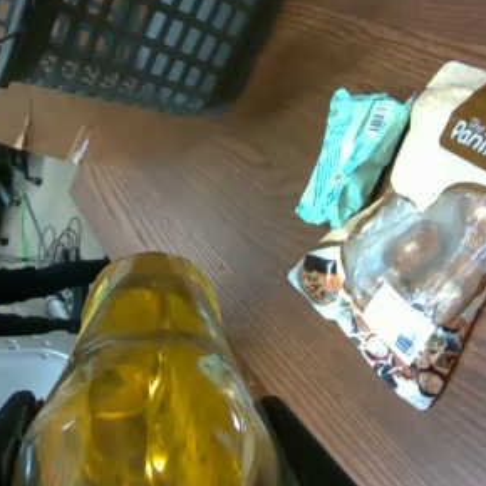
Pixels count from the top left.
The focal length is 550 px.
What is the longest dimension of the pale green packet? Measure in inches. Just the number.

4.5

